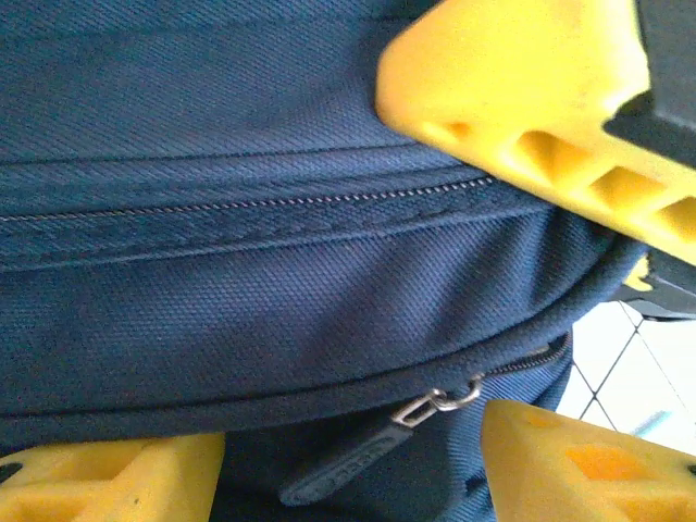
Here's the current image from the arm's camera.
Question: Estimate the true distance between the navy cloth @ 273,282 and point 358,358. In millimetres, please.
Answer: 20 mm.

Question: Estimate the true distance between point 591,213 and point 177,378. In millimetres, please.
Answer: 75 mm.

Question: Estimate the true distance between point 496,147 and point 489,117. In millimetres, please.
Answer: 5 mm.

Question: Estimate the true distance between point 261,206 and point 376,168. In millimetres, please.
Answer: 21 mm.

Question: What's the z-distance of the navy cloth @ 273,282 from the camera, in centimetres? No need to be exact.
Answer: 8 cm.

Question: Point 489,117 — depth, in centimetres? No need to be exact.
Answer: 6 cm.

